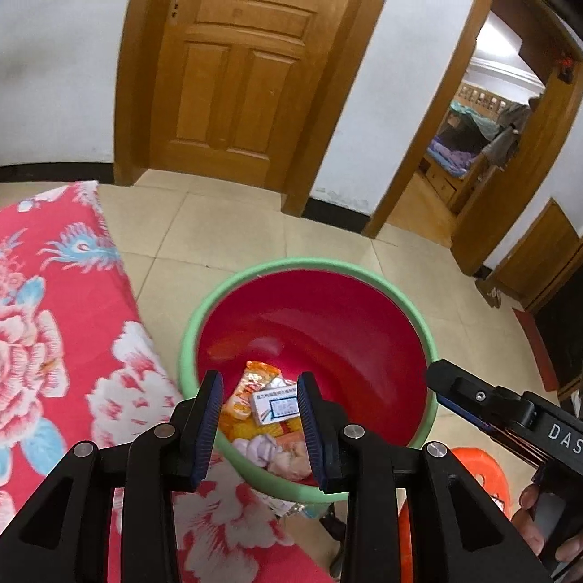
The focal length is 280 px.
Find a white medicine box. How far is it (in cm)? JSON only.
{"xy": [276, 406], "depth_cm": 38.0}
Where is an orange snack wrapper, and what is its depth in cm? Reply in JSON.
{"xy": [255, 381], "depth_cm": 40.7}
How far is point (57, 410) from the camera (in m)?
0.129
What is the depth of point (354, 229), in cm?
138.5
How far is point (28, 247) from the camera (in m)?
0.195
